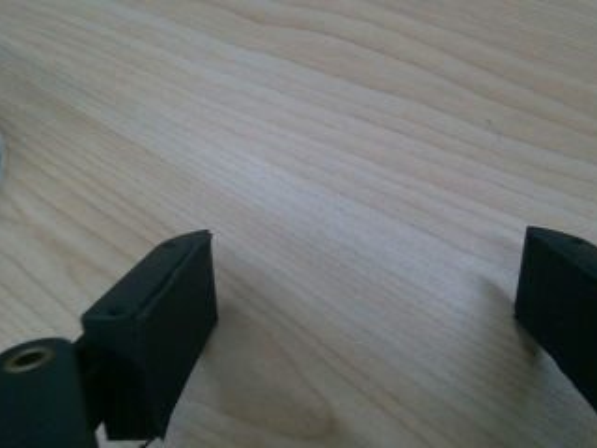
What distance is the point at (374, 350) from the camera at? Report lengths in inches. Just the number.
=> 3.8
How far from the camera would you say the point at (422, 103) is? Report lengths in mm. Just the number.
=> 133
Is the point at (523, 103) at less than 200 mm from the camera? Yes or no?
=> yes
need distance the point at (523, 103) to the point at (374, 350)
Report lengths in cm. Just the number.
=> 9.7
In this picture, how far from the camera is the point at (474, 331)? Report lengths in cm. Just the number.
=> 9.6
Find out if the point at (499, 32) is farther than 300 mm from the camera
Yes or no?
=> no
